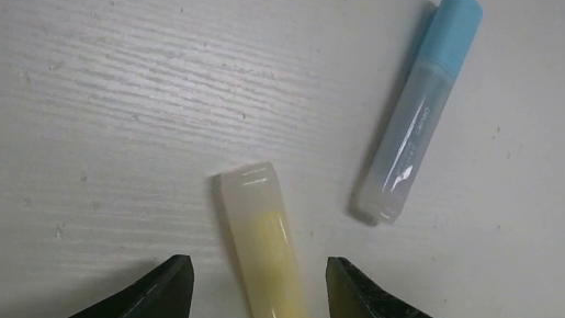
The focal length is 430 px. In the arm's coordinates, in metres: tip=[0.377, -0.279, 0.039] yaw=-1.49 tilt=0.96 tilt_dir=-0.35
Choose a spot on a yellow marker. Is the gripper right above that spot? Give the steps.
Yellow marker: pixel (272, 299)
Spot straight below the gripper: (228, 255)
Offset right in the image ≈ 0.016 m
Offset up in the image ≈ -0.018 m
Image right, in the arm's axes = (cos(yaw), sin(yaw)) = (cos(-1.49), sin(-1.49)) = (0.081, -0.997)
Image up, in the arm's axes = (-sin(yaw), cos(yaw)) = (0.997, 0.081)
Move = offset right × image right + offset up × image up = 0.016 × (0.081, -0.997) + (-0.018) × (0.997, 0.081) = (-0.017, -0.017) m
Goal = tip + move = (0.377, -0.279) + (-0.017, -0.017) = (0.360, -0.296) m
Length of the move = √((-0.017)² + (-0.017)²) = 0.024 m
Lined up (within 0.02 m)? 0.024 ≥ 0.02, so no
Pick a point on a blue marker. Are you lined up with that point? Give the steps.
Blue marker: pixel (415, 108)
Spot straight below the gripper: (228, 255)
Offset right in the image ≈ 0.088 m
Offset up in the image ≈ 0.064 m
Image right, in the arm's axes = (cos(yaw), sin(yaw)) = (cos(-1.49), sin(-1.49)) = (0.081, -0.997)
Image up, in the arm's axes = (-sin(yaw), cos(yaw)) = (0.997, 0.081)
Move = offset right × image right + offset up × image up = 0.088 × (0.081, -0.997) + 0.064 × (0.997, 0.081) = (0.071, -0.083) m
Goal = tip + move = (0.377, -0.279) + (0.071, -0.083) = (0.448, -0.362) m
Length of the move = √(0.071² + (-0.083)²) = 0.109 m
Lined up (within 0.02 m)? 0.109 ≥ 0.02, so no
